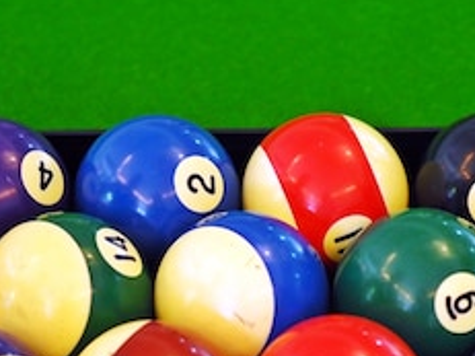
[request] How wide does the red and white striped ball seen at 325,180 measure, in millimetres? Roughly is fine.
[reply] 59 mm
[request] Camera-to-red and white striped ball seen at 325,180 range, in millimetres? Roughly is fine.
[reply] 673 mm
